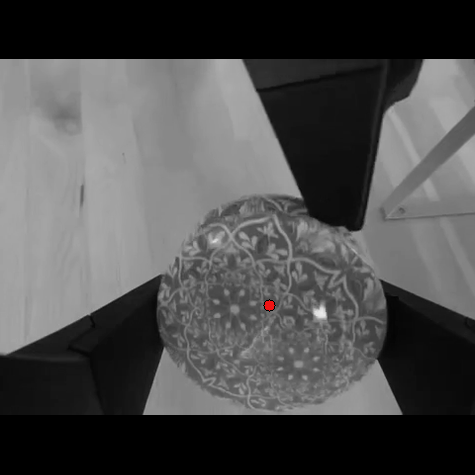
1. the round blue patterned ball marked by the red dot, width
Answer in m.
0.061 m
